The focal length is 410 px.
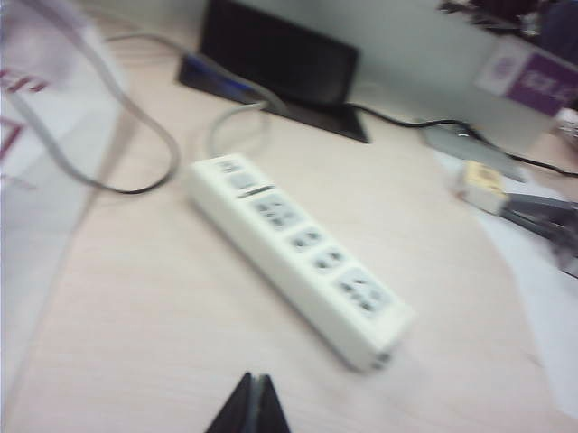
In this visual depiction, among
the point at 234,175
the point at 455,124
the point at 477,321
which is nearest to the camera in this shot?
the point at 234,175

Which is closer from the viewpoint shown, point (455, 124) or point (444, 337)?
point (444, 337)

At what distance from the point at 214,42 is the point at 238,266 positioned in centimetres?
37.8

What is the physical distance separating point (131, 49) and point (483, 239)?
48.1cm

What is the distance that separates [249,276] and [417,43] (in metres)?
0.500

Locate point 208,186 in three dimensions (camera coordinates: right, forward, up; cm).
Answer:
(-6.8, 31.2, 2.4)

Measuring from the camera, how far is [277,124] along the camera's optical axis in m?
0.503

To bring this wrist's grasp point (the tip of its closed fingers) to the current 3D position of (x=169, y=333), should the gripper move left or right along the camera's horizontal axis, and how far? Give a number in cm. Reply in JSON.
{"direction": "left", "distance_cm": 6.6}

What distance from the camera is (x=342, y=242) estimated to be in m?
0.372

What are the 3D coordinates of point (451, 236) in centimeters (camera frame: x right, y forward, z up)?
(16.9, 45.1, -2.1)

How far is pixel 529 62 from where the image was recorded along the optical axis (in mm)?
653

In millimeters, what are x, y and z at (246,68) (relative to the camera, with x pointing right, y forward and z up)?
(-70, 570, 208)

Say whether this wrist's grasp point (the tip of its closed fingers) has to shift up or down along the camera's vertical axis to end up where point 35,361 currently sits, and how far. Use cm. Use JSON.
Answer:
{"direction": "down", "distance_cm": 3.4}

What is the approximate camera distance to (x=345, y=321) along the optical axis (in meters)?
0.259

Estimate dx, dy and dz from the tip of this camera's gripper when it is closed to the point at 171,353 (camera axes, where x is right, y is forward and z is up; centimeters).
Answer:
(-6.2, 13.9, -3.9)

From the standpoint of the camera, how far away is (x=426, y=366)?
297 millimetres

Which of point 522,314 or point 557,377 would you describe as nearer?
point 557,377

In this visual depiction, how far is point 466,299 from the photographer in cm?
37.6

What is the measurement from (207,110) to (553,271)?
0.439 meters

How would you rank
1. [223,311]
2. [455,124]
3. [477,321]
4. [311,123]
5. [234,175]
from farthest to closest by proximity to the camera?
1. [455,124]
2. [311,123]
3. [477,321]
4. [234,175]
5. [223,311]

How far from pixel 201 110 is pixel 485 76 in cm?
47.2

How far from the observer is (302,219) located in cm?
31.5

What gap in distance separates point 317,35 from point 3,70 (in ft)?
1.310

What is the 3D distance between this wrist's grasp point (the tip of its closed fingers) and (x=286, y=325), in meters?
0.187

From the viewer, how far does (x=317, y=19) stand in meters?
0.594

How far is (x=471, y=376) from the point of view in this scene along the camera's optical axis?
12.06 inches
